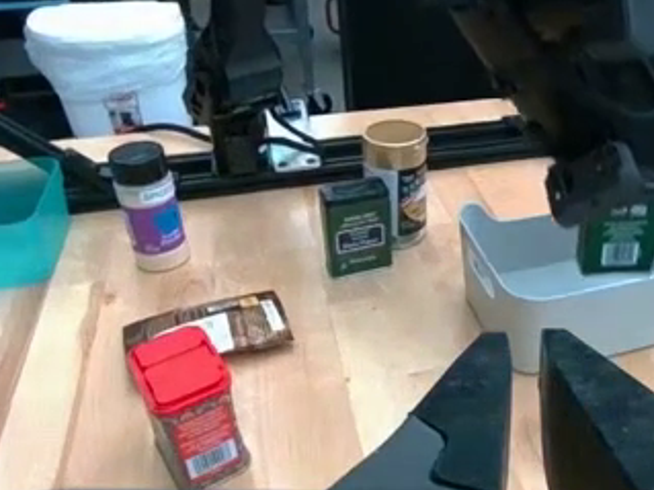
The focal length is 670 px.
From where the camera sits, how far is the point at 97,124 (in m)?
2.247

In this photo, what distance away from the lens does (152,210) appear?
1.992ft

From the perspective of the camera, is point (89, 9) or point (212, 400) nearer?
point (212, 400)

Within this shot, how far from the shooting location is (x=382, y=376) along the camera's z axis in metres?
0.504

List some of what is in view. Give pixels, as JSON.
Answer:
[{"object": "dark green boxy spice tin", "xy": [622, 228]}]

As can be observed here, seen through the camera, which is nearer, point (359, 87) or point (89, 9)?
point (359, 87)

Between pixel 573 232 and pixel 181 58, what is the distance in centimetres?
182.8

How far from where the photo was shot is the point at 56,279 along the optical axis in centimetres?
64.7

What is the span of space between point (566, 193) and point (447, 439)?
0.347 metres

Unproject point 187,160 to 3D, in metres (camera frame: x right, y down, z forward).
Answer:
(-0.150, -0.094, 0.785)

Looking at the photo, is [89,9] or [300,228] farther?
[89,9]

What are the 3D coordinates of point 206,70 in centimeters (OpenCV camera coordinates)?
(-11.4, -17.2, 68.5)

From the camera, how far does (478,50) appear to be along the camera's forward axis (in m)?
0.384

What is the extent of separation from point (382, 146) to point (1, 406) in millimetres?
347

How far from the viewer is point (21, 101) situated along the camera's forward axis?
263.1cm

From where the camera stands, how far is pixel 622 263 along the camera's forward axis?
491 mm

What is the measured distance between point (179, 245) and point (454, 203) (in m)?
0.275

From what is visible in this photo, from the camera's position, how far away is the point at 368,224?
0.585m
